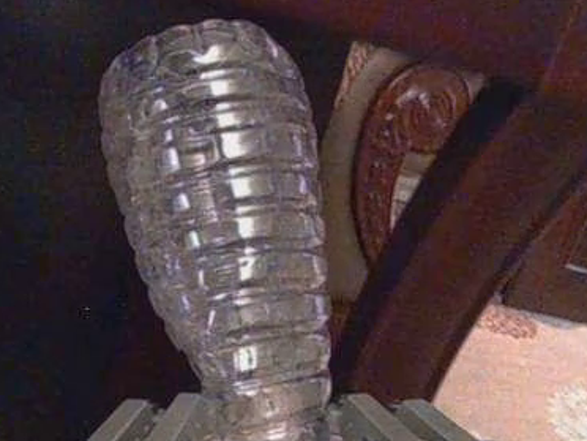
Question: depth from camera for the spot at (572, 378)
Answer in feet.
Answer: About 5.3 feet

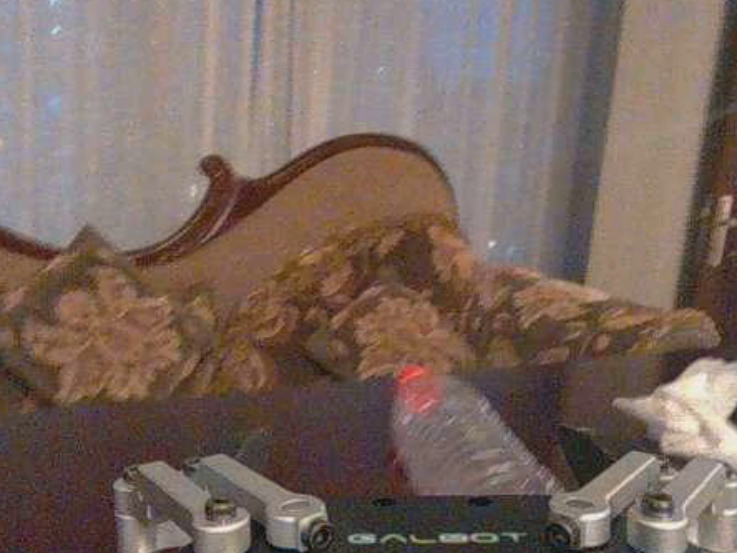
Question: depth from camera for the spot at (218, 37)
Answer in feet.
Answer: About 7.6 feet

